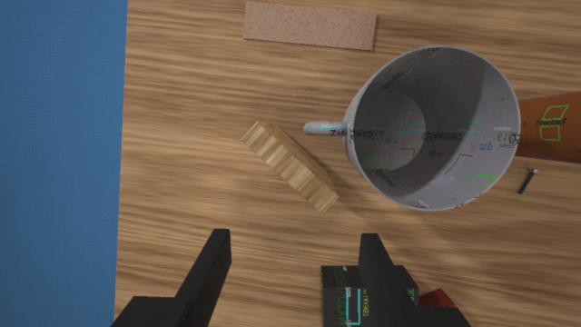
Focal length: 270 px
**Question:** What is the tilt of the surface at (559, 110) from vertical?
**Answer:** 0°

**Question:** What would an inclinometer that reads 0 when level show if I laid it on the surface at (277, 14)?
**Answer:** 0°

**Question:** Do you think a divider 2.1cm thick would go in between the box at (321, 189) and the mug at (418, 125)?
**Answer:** no

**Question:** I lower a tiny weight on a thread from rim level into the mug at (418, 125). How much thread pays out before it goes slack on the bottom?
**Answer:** 10.5cm

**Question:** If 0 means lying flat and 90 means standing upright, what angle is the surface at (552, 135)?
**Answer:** 90°

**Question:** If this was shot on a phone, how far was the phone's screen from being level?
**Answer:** 7°

